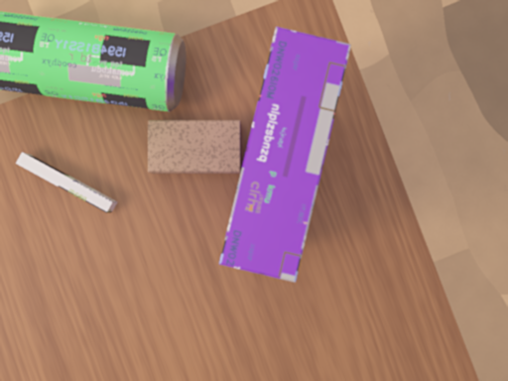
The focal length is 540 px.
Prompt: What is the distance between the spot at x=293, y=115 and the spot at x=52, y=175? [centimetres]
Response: 21.6

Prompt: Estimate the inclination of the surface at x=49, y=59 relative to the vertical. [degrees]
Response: 75

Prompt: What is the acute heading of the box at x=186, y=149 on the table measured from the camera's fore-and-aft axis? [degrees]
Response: 89

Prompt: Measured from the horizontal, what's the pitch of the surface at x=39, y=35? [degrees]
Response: 18

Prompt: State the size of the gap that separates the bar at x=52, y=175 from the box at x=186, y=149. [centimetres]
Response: 3.3

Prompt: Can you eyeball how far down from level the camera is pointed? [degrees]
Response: 88

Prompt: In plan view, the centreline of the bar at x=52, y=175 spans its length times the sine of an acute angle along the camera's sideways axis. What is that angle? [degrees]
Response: 62

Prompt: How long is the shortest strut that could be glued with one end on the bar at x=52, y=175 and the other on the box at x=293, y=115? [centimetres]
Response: 8.9

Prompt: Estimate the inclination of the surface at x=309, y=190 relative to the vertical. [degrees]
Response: 89

